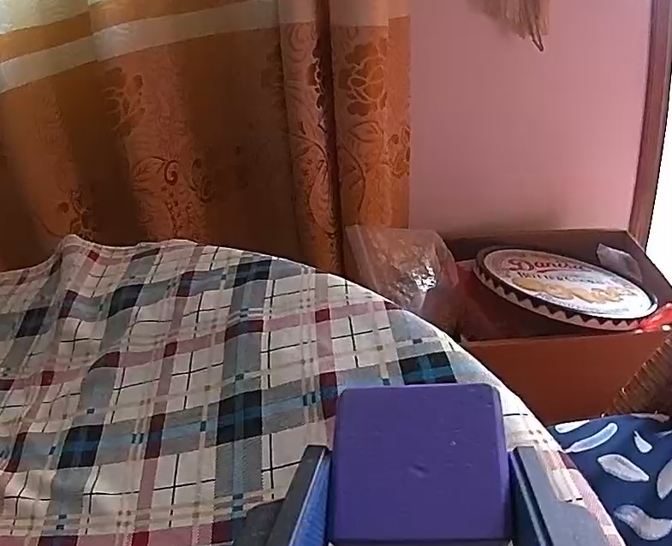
Find the round tin and give the pixel.
Answer: (566,283)
Is the purple cube more distant from the camera than 20 centimetres? Reply YES or NO.
Answer: NO
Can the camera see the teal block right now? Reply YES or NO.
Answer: NO
How far off is the point at (345,285) from whoever took this picture? Tell me briefly.
Answer: Looks like 27.9 centimetres.
